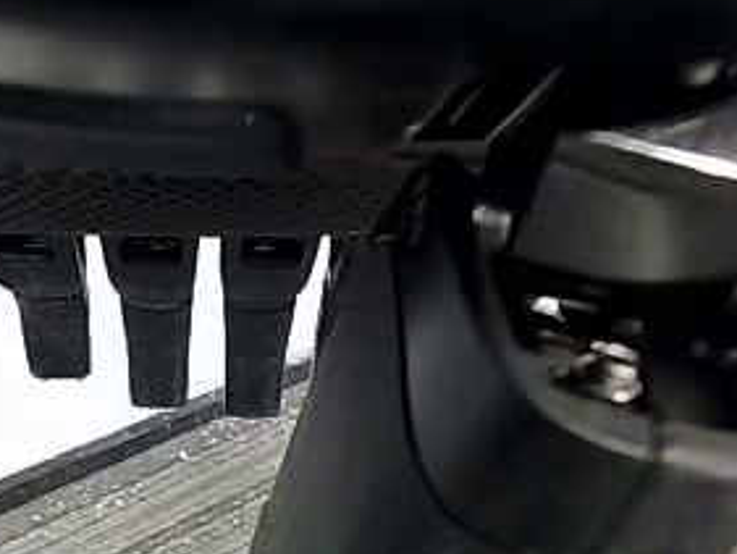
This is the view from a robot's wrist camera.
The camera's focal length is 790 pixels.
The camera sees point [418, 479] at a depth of 6.3 centimetres.
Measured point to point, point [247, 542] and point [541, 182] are 60.2 centimetres apart.
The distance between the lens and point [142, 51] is 5.2 centimetres.
